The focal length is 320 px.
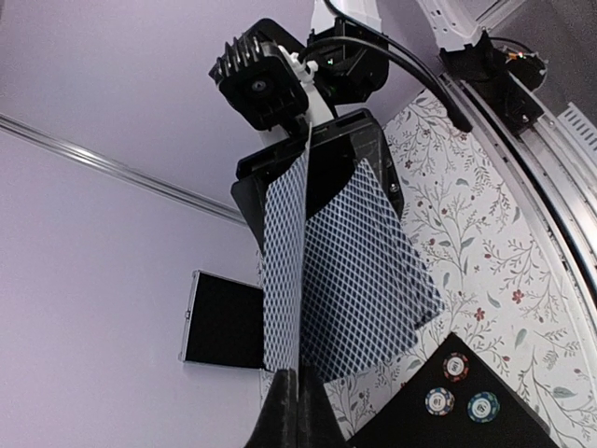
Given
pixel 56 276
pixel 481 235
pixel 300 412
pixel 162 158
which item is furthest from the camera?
pixel 162 158

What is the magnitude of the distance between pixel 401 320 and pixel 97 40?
741 millimetres

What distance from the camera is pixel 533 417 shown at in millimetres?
268

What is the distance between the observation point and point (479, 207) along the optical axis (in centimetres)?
44.8

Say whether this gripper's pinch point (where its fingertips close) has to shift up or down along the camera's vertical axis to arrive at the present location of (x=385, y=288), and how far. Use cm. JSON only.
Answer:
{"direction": "up", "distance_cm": 2.3}

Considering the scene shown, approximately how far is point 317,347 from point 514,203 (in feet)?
1.36

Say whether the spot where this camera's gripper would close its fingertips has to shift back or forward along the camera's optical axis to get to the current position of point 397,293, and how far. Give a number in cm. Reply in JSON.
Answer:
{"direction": "forward", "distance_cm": 3.0}

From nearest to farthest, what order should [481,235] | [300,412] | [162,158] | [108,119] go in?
[300,412]
[481,235]
[108,119]
[162,158]

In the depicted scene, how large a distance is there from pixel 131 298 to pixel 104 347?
0.455ft

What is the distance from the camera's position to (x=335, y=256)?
6.28 inches

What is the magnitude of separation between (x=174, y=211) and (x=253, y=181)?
0.76 metres

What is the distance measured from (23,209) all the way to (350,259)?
801 millimetres

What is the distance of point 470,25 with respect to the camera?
34.5 cm

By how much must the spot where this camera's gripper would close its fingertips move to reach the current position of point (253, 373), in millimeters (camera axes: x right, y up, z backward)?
(-111, -346, -662)

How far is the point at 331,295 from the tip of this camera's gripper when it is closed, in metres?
0.06

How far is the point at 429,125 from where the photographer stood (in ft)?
1.92

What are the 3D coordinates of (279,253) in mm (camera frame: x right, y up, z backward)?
(-6, -13, -122)

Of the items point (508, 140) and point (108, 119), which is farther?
point (108, 119)

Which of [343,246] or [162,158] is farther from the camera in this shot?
[162,158]

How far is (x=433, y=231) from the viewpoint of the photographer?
50.9 centimetres

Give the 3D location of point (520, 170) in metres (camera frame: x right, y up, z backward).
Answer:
(0.350, 0.078, -0.407)

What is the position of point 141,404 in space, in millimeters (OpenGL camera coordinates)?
(-328, -391, -544)

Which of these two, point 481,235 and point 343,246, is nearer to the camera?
point 343,246

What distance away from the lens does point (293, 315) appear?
0.12m

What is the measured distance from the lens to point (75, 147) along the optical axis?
2.365ft

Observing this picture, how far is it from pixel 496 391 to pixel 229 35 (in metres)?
0.76

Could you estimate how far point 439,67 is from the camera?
0.62m
